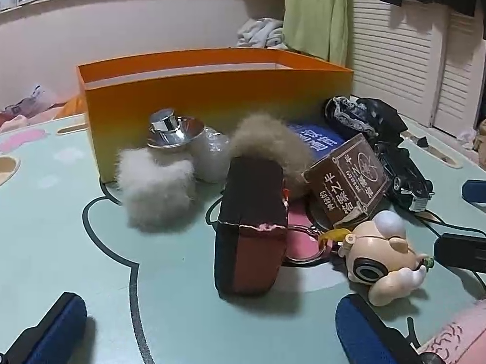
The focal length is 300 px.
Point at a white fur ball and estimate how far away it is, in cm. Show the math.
Location: (156, 189)
Edge pixels: (120, 191), (196, 185)
Apparent span = sqrt((196 - 120)^2 + (191 - 185)^2) = 76 px
True span: about 4.3 cm
Distance from the camera = focal length * true span / apparent span = 300 * 4.3 / 76 = 17.0 cm
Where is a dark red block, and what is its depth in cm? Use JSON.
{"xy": [252, 221], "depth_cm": 10.5}
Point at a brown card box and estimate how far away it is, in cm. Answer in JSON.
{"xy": [348, 177], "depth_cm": 15.2}
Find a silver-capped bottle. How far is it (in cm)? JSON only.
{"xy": [174, 129], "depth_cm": 17.5}
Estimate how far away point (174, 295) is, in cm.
12.6
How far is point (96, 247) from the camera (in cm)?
15.0
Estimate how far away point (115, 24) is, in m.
1.205
